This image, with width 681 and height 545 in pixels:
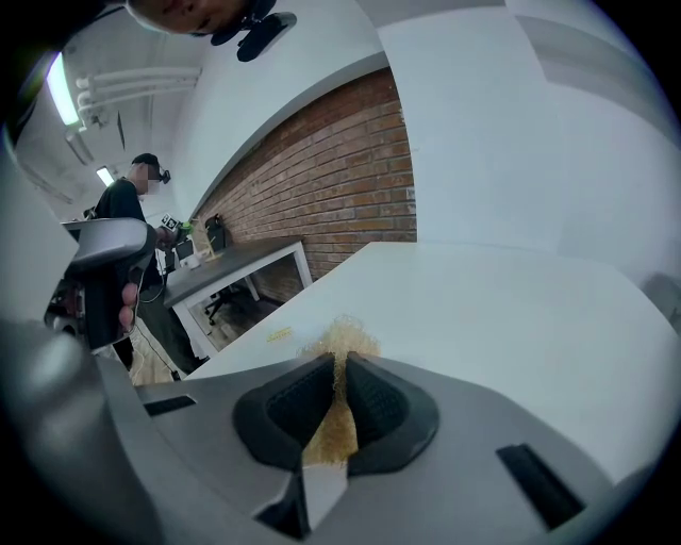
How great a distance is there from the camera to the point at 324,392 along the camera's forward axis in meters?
0.092

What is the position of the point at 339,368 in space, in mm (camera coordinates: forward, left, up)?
(104, 1, -65)

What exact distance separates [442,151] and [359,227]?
1.519ft

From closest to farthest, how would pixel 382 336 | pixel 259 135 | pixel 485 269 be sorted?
pixel 382 336
pixel 485 269
pixel 259 135

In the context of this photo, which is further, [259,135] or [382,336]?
[259,135]

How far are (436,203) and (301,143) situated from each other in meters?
0.720

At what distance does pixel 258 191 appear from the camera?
100.1 centimetres

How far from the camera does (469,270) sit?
0.828 feet

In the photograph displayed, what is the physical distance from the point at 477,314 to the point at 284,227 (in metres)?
1.075

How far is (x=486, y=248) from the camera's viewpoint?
319 mm

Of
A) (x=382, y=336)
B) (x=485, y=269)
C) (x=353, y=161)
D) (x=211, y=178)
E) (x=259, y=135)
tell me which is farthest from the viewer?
(x=211, y=178)

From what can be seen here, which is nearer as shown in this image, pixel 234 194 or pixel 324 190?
pixel 324 190

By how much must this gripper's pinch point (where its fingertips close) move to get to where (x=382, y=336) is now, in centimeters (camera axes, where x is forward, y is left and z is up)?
(6.6, -5.4, -1.5)

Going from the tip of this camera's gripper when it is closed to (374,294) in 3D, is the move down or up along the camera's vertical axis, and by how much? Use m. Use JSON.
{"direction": "up", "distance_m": 0.024}

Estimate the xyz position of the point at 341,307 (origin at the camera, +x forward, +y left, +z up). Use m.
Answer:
(0.236, 0.000, -0.046)

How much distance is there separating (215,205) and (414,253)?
2188 mm

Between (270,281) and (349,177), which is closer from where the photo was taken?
(349,177)

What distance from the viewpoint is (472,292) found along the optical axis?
0.202 m

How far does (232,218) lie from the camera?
141.1 centimetres

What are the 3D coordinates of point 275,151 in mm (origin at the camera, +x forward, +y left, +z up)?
(766, 383, 728)

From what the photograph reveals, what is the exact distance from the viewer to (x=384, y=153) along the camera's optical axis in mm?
512

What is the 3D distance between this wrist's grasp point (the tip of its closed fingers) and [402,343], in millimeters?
93

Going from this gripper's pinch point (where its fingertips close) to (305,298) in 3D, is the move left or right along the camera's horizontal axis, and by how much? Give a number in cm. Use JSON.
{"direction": "left", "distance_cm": 5.3}

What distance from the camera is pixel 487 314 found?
0.521 feet

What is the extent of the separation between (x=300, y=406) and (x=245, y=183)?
1450 mm

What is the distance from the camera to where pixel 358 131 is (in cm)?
51.4

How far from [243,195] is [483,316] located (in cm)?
155.9
